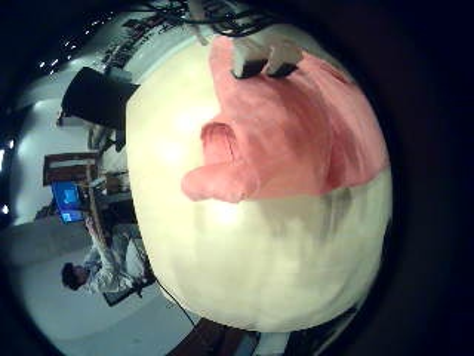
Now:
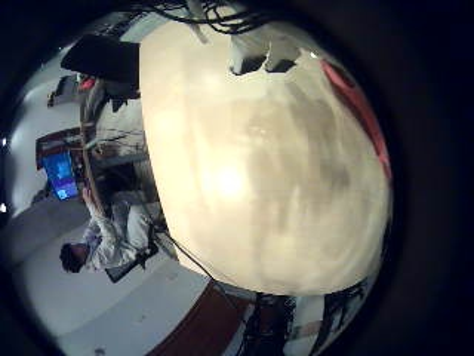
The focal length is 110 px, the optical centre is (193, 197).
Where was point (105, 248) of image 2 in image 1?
[104, 275]
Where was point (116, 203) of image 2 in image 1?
[116, 234]
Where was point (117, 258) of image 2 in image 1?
[115, 285]
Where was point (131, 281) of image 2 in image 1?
[127, 306]
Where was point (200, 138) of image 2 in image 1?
[162, 220]
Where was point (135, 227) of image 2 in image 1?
[133, 258]
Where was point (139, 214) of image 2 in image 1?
[137, 247]
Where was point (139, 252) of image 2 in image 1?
[136, 281]
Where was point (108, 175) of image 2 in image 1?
[111, 205]
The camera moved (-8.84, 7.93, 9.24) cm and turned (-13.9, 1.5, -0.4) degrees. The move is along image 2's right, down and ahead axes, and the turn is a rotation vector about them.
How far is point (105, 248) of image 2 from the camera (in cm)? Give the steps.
Match in image 1: (104, 275)
Lens distortion: too large to triangulate
Depth by eye ≈ 70.6 cm
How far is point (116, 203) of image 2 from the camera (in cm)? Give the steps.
Match in image 1: (116, 234)
Lens distortion: too large to triangulate
Depth by eye ≈ 95.3 cm
